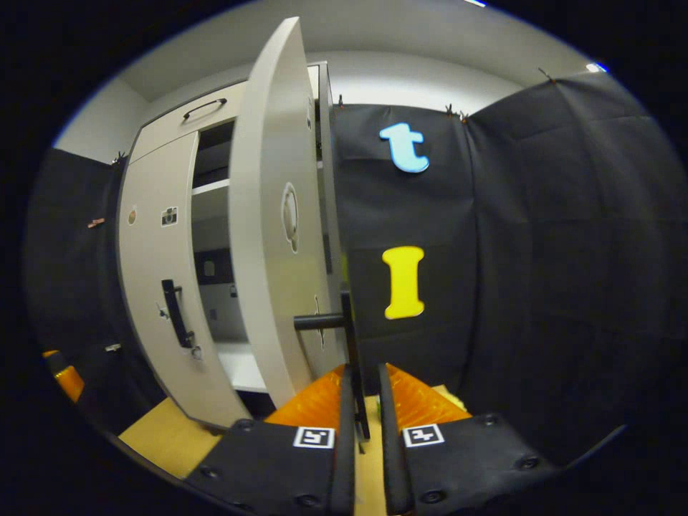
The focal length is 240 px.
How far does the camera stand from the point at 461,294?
0.720 m

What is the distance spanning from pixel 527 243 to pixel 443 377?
63.7 cm

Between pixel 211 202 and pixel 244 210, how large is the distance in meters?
0.434

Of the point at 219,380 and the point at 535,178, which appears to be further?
the point at 535,178

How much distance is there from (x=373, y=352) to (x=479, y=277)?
0.488 metres

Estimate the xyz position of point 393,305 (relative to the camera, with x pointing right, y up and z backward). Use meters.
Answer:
(0.154, -0.171, -0.703)

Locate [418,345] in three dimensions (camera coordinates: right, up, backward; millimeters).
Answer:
(252, -344, -716)

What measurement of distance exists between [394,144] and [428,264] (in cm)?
49.4

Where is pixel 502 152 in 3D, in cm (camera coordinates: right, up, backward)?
(59.1, 46.9, -64.4)

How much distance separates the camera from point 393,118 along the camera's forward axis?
2.483 ft

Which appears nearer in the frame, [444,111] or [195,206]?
[195,206]

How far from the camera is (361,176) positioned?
709 mm

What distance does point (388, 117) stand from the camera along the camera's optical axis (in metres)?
0.758

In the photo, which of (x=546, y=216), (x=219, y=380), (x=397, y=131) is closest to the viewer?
(x=219, y=380)

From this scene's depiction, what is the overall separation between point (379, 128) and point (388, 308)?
29.05 inches

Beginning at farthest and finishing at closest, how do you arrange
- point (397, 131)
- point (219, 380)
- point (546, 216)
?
point (397, 131)
point (546, 216)
point (219, 380)

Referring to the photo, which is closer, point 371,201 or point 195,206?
point 195,206

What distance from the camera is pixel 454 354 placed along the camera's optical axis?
0.720 meters

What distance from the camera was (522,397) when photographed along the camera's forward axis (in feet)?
1.556

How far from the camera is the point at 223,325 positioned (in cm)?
61.3

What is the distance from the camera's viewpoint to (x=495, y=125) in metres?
0.647

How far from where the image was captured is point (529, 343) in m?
0.526

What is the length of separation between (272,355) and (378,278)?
0.633 meters
